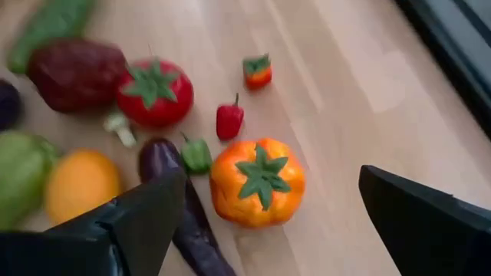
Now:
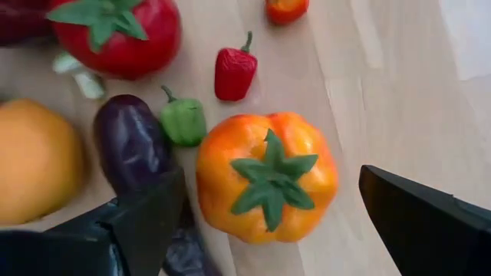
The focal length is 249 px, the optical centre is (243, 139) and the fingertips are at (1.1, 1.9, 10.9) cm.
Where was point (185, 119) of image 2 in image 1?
[198, 151]
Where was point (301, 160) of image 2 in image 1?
[278, 160]
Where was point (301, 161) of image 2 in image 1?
[278, 161]
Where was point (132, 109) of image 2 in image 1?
[164, 146]
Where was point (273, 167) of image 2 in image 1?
[262, 167]
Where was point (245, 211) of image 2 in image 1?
[247, 196]
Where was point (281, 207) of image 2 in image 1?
[270, 192]
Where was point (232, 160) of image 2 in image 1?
[236, 162]
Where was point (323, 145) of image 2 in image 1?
[292, 155]
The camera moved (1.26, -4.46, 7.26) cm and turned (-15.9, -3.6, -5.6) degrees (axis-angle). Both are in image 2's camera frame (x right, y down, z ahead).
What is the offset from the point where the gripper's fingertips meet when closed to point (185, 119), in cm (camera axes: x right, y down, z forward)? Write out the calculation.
Same point in image 1: (198, 151)
Lens distortion: small
Without the rotation = (198, 151) rotated by (15.9, 3.6, 5.6) degrees = (216, 77)
Shift in y = 77 - 119 = -42 px
Pixels from centre = 77 - 139 = -62 px
Depth = (focal length × move down - pixels from centre × move ahead) / shift = (249 × (-4.46) - (-62) × 7.26) / (-42) = (-1110.54 - (-450.12)) / (-42) = -660.42 / (-42) = 15.7 cm
Right of the camera = (x - centre x) × depth / focal length = (185 - 243) × 15.7 / 249 = -3.7 cm
Down from the camera = (y - centre y) × depth / focal length = (119 - 139) × 15.7 / 249 = -1.3 cm
From the fingertips = (right, down, depth) - fingertips = (-3.7, -1.3, 15.7) - (1.1, 1.9, 10.9) = (-4.8, -3.2, 4.8) cm
Between the fingers? no
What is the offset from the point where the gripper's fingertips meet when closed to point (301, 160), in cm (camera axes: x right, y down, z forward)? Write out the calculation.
Same point in image 1: (278, 160)
Lens distortion: small
Without the rotation = (278, 160) rotated by (15.9, 3.6, 5.6) degrees = (296, 94)
Shift in y = 94 - 160 = -66 px
Pixels from centre = 94 - 139 = -45 px
Depth = (focal length × move down - pixels from centre × move ahead) / shift = (249 × (-4.46) - (-45) × 7.26) / (-66) = (-1110.54 - (-326.7)) / (-66) = -783.84 / (-66) = 11.9 cm
Right of the camera = (x - centre x) × depth / focal length = (301 - 243) × 11.9 / 249 = 2.8 cm
Down from the camera = (y - centre y) × depth / focal length = (160 - 139) × 11.9 / 249 = 1.0 cm
From the fingertips = (right, down, depth) - fingertips = (2.8, 1.0, 11.9) - (1.1, 1.9, 10.9) = (1.7, -0.9, 1.0) cm
Between the fingers? maybe
